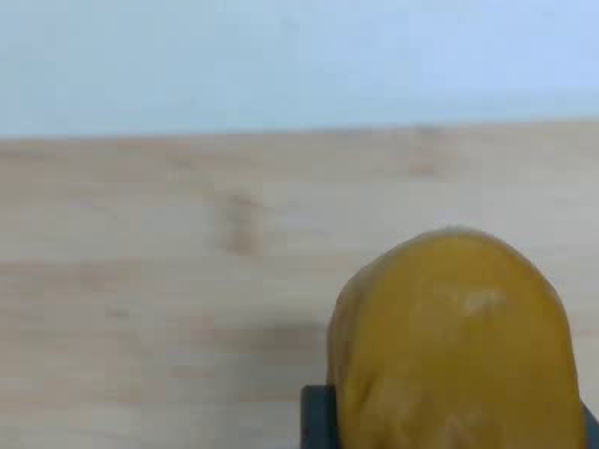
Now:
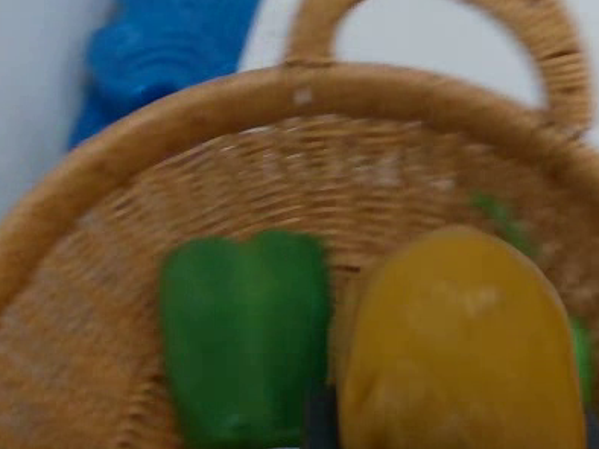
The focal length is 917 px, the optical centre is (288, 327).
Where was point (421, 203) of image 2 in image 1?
out of view
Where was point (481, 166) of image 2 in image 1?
out of view
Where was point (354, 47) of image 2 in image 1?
out of view
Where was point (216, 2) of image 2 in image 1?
out of view
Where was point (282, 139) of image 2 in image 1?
out of view
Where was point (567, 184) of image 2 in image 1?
out of view
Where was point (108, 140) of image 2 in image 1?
out of view
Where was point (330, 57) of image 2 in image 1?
out of view
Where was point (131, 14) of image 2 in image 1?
out of view
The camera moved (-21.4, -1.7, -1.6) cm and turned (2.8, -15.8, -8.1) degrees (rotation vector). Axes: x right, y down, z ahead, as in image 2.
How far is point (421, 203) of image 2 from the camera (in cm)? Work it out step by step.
Match in image 1: out of view, so can't triangulate
Depth by eye ≈ 34.9 cm
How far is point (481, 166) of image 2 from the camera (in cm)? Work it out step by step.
Match in image 1: out of view, so can't triangulate
Depth by eye ≈ 32.6 cm
